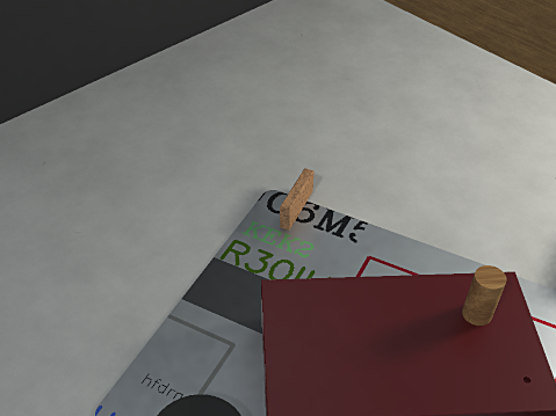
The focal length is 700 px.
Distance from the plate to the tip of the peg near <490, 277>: 1.7 in
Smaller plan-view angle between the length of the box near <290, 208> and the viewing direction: 23 deg
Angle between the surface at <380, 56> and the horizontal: 0 deg
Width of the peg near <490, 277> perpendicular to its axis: 0.9 in
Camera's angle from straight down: 46 deg
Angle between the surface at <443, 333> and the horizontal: 0 deg
